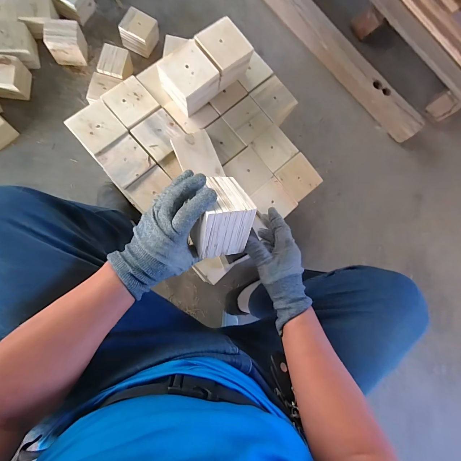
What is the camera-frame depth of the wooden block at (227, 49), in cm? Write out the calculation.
Edges: (207, 27), (239, 77)
Actual size across the view ≈ 13.1 cm
Size in pixels = √((239 − 207)² + (77 − 27)²) = 59 px
Focal length ≈ 260 px
Distance from the camera = focal length × actual size / size in pixels = 260 × 13.1 / 59 = 57.7 cm
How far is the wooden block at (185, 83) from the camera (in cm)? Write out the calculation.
Edges: (169, 54), (208, 101)
Actual size across the view ≈ 13.1 cm
Size in pixels = √((208 − 169)² + (101 − 54)²) = 61 px
Distance from the camera = focal length × actual size / size in pixels = 260 × 13.1 / 61 = 55.8 cm
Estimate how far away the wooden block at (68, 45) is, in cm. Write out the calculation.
Edges: (65, 19), (65, 65)
Actual size across the view ≈ 14.5 cm
Size in pixels = 65 − 19 = 46 px
Distance from the camera = focal length × actual size / size in pixels = 260 × 14.5 / 46 = 82.0 cm
